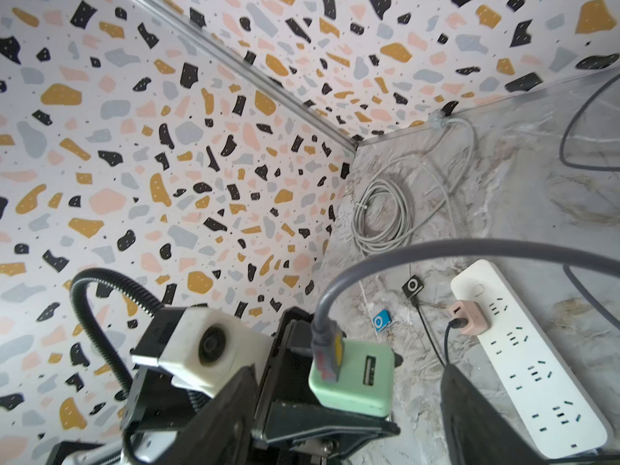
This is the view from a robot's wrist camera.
**The green charger stays put while the white power strip is moved to it. Is that move closer to the camera or farther from the camera?**
closer

**Is the gripper's aim off from the green charger by more than 1 cm? Return a boolean.**
true

**To reach the green charger, does the white power strip need to go left or right, judging by the image?**
left

